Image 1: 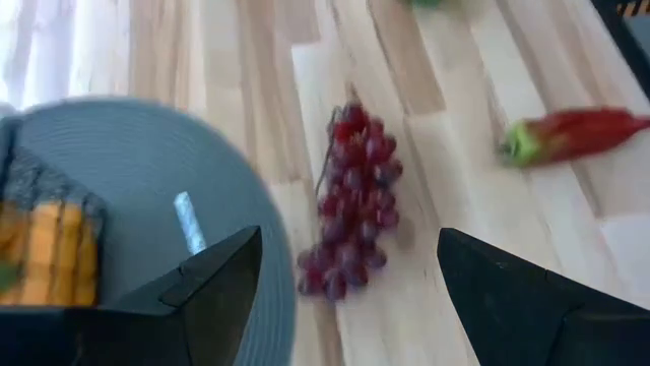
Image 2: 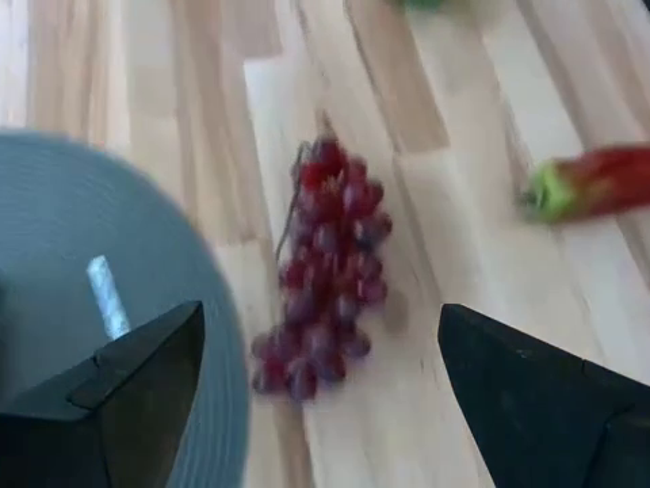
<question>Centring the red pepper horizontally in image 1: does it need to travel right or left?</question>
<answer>Left.</answer>
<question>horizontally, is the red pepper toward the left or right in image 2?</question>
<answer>Right.</answer>
